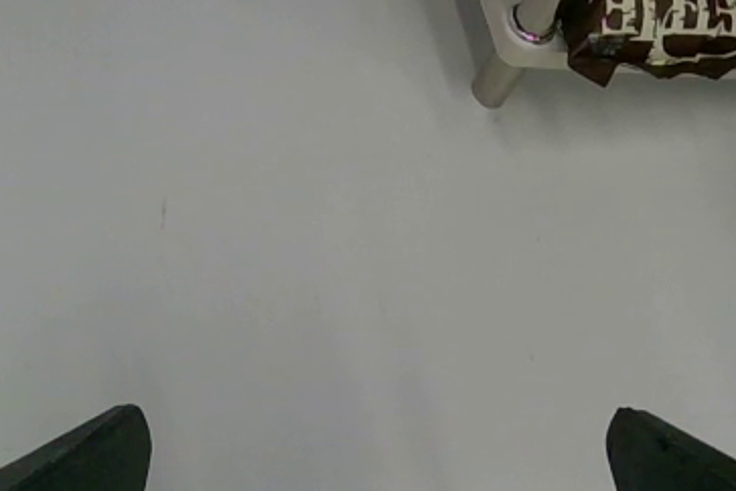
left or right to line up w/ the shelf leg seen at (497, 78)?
right
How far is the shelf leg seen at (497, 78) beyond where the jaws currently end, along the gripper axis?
~36.2 cm
